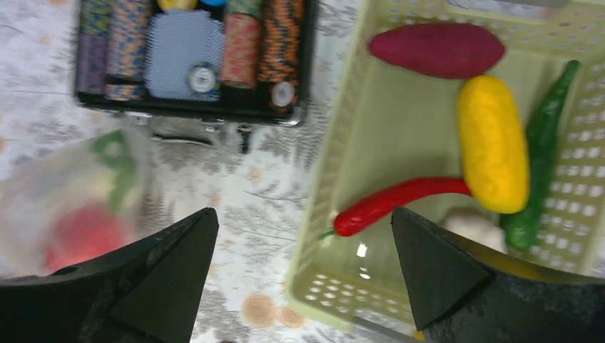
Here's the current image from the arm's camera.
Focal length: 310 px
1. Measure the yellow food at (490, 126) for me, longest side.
Best guess, 0.120m.
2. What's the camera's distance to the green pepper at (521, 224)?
0.268m or so.
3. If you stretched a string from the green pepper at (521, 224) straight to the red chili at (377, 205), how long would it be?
It's about 0.126m.
